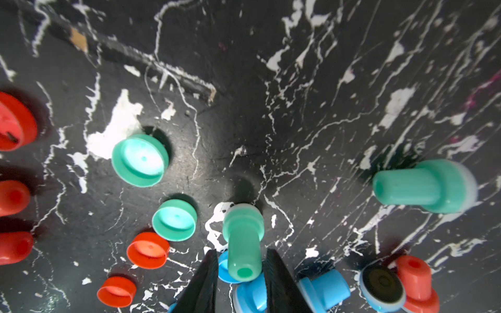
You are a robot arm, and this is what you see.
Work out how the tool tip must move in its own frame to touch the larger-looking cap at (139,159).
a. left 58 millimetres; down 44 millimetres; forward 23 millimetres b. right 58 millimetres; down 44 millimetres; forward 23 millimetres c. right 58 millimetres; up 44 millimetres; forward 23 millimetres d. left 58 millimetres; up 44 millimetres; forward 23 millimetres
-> d
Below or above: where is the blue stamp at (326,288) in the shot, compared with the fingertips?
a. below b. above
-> a
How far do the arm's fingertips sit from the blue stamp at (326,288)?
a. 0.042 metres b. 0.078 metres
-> b
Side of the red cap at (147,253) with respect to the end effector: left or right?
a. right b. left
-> b
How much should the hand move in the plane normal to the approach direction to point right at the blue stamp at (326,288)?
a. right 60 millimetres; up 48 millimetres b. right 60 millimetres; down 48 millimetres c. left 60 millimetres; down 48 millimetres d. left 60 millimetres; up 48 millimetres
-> b
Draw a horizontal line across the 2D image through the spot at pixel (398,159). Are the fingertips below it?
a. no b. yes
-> b
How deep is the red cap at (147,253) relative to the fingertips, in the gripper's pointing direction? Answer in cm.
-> 2.2 centimetres
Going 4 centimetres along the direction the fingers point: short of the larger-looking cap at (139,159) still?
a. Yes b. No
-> b
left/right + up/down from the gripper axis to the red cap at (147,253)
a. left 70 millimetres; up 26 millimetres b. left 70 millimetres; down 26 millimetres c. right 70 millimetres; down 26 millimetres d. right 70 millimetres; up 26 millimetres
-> b
